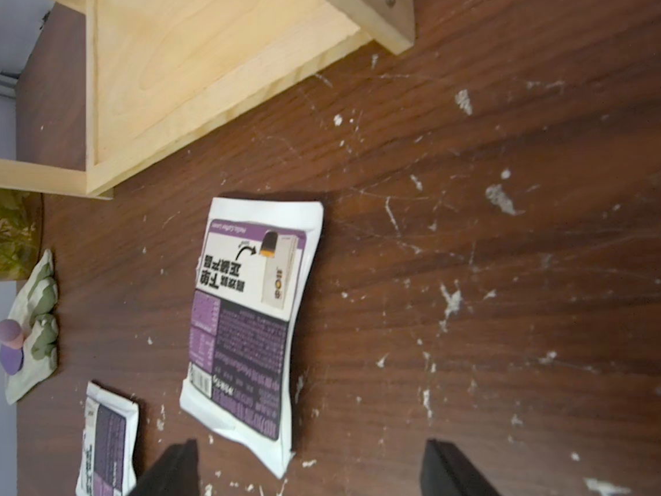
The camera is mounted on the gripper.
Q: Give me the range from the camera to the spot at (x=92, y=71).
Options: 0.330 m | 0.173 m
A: 0.330 m
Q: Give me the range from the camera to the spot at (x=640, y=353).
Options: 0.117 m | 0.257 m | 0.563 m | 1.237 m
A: 0.117 m
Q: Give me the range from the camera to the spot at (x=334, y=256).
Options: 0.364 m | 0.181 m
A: 0.181 m
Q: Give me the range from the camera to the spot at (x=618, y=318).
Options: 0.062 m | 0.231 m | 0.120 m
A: 0.120 m
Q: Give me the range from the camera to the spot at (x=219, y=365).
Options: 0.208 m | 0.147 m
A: 0.208 m
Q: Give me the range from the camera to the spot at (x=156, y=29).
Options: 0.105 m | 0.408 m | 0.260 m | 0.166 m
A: 0.260 m
